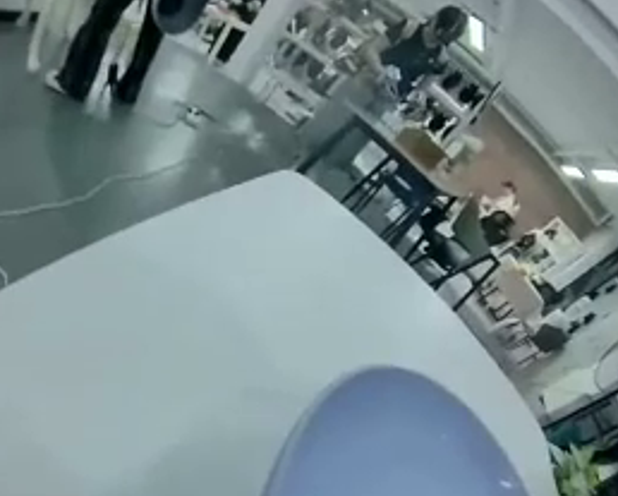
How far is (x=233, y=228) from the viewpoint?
0.357m

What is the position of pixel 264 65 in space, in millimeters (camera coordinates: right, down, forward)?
(-460, -2161, 4375)

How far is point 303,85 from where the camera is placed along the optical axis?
453.0cm

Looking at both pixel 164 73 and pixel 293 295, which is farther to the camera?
pixel 164 73

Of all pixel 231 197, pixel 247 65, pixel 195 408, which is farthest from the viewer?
pixel 247 65

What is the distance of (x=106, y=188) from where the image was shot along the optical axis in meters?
1.607

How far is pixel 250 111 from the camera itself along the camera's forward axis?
3732mm

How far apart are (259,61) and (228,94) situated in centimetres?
85.6

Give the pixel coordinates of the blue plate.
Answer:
(417, 487)

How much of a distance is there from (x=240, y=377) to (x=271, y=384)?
0.086 feet

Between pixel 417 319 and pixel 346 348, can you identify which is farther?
pixel 417 319

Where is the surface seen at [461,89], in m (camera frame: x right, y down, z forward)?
(1.649, -1.774, 4.067)

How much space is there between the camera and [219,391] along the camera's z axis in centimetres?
21.3

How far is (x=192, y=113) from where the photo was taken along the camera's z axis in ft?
9.399

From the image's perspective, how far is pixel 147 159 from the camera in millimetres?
1994

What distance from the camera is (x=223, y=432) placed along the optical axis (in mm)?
193

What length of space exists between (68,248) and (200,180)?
1042 millimetres

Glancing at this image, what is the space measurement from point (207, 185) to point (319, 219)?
1.814 metres
